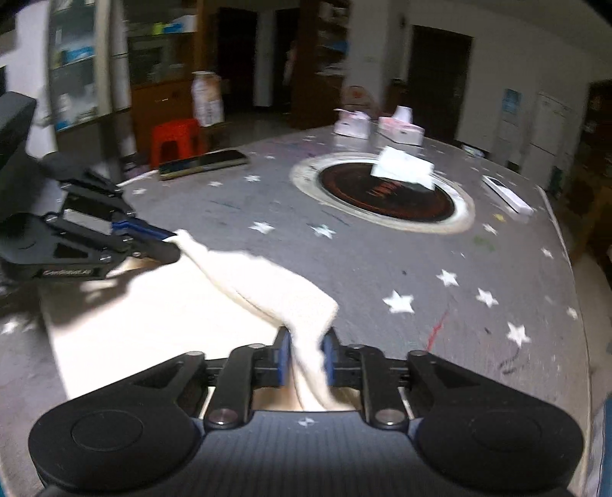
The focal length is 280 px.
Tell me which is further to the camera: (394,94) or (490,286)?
(394,94)

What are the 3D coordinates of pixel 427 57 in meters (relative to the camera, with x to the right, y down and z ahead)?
(1.968, -3.357, 3.387)

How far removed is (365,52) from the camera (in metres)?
3.22

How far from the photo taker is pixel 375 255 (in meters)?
0.29

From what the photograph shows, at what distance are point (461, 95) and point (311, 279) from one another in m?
4.85

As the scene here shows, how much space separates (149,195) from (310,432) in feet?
1.39

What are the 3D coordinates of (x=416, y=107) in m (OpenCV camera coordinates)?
(1.811, -2.580, 3.883)

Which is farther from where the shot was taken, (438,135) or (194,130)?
(438,135)

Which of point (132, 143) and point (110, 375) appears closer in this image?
point (110, 375)

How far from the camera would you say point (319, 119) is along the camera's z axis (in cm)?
362.1

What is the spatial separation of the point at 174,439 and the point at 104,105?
6.191ft

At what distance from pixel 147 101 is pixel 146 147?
1.191 feet

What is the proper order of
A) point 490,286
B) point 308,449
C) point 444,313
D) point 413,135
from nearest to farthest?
point 308,449 < point 444,313 < point 490,286 < point 413,135

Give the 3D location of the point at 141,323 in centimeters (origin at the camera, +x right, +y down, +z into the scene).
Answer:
(-11.7, 4.2, 17.5)

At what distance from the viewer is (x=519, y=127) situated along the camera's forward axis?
301.7cm

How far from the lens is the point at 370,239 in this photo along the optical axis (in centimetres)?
31.0

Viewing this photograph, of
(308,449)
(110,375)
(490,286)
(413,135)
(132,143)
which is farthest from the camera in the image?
(132,143)

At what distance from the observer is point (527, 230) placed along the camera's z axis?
0.38 m

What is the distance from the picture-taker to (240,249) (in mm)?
276

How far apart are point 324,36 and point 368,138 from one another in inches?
136.79

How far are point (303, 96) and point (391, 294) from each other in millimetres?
3907

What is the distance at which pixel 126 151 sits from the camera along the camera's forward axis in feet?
5.24

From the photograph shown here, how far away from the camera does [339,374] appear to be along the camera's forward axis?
0.09 metres
